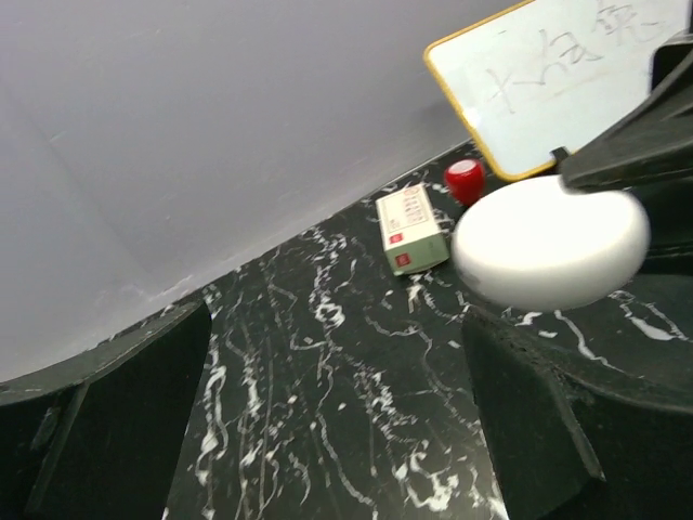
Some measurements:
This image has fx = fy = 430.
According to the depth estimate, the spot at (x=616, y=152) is 11.7 cm from the camera.
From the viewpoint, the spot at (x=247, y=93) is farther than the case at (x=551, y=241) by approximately 40.1 cm.
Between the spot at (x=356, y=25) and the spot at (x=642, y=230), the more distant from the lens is the spot at (x=356, y=25).
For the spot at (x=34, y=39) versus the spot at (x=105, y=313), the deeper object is the spot at (x=105, y=313).
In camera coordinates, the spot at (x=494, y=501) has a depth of 24.5 cm.
